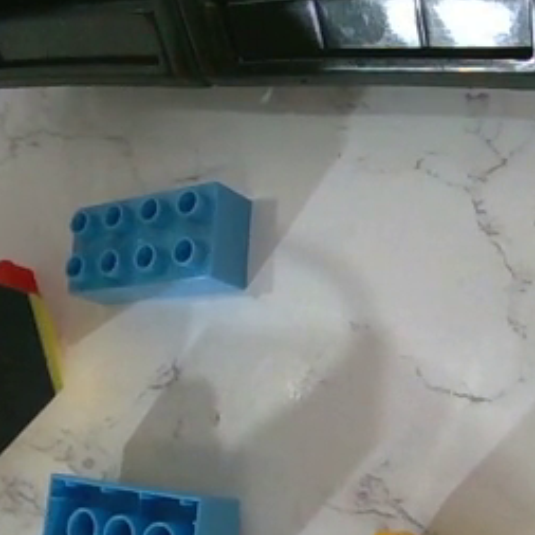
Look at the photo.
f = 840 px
Hey, how wide's the blue brick near <178, 242>? Approximately 3.3 cm.
What's the camera depth reading for the blue brick near <178, 242>? Approximately 26.1 cm.
